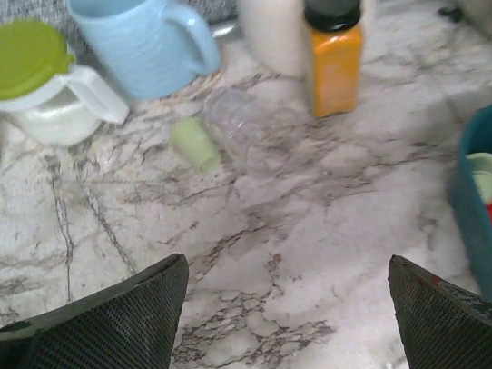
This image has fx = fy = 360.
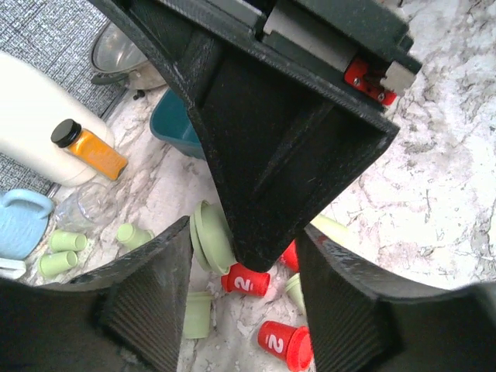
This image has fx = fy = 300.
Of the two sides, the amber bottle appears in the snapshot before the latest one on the right.
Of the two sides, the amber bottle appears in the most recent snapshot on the left.
